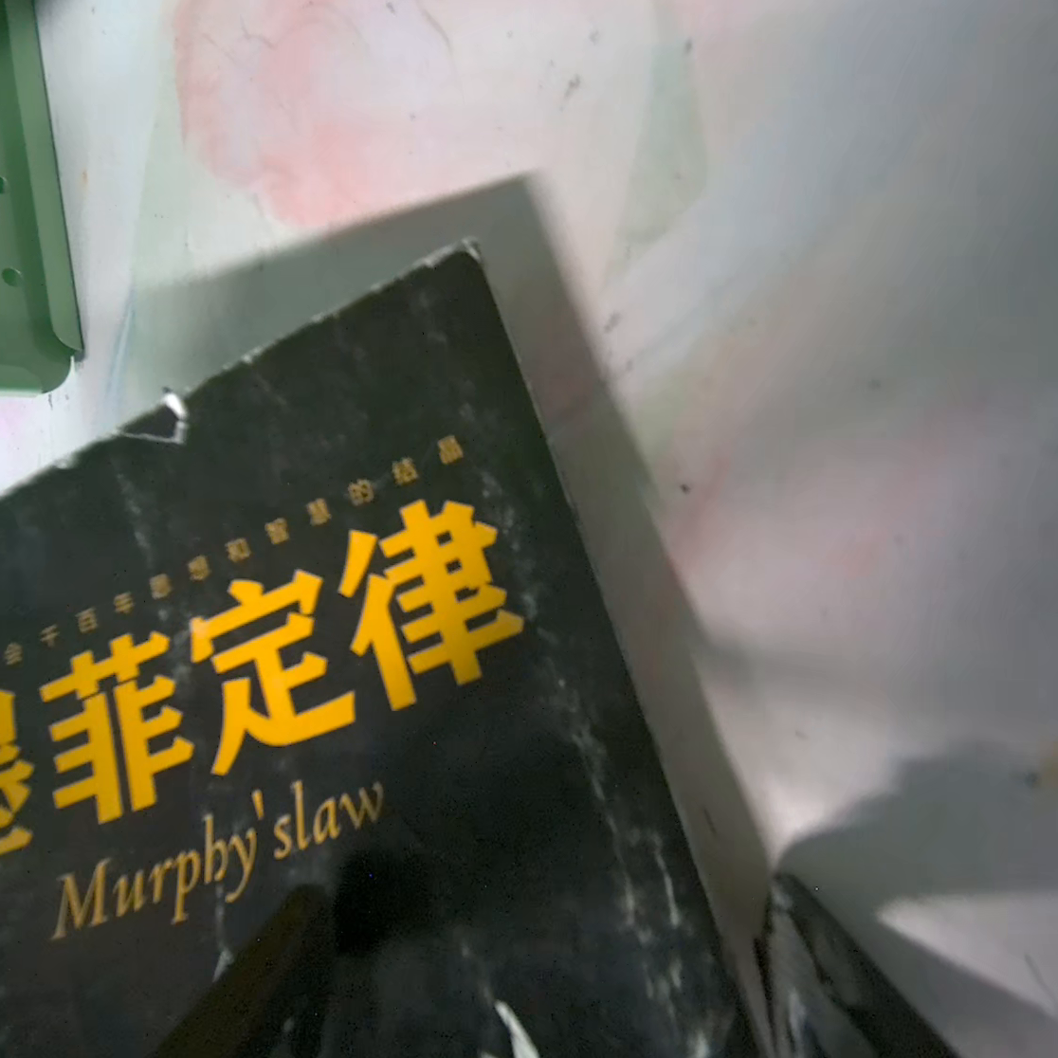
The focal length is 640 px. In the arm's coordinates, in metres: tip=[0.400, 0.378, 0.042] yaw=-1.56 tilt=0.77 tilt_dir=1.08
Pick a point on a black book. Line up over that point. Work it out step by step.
Black book: pixel (253, 643)
Where the gripper would land: (530, 914)
Offset right in the picture ≈ -0.046 m
Offset up in the picture ≈ 0.033 m
Picture right, in the arm's axes = (cos(yaw), sin(yaw)) = (cos(-1.56), sin(-1.56)) = (0.011, -1.000)
Picture up, in the arm's axes = (-sin(yaw), cos(yaw)) = (1.000, 0.011)
Move = offset right × picture right + offset up × picture up = -0.046 × (0.011, -1.000) + 0.033 × (1.000, 0.011) = (0.032, 0.046) m
Target = tip + move = (0.400, 0.378) + (0.032, 0.046) = (0.432, 0.424) m
Distance to move = √(0.032² + 0.046²) = 0.056 m
Lined up before the move (within 0.02 m)? 0.056 ≥ 0.02, so no
